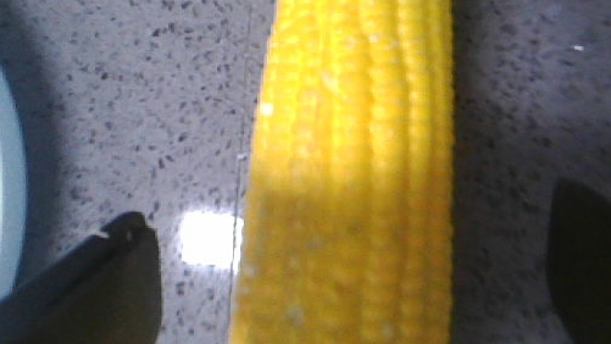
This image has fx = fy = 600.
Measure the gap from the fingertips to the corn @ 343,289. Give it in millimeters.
The fingertips are 13 millimeters from the corn @ 343,289.
